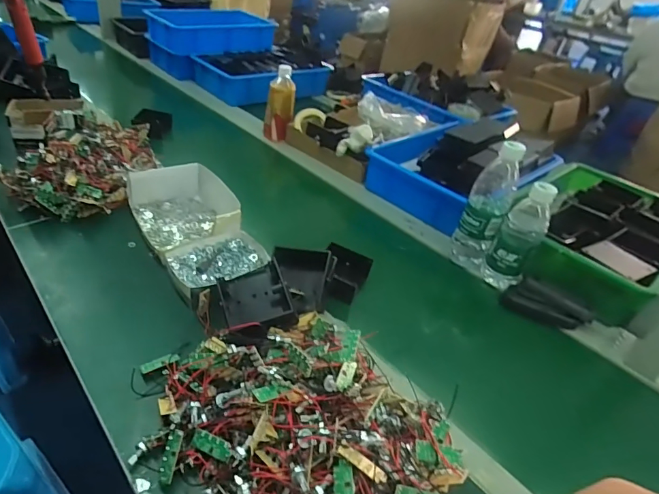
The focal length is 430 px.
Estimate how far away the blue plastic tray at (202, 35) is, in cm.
157.3
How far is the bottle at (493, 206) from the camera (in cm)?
74.1
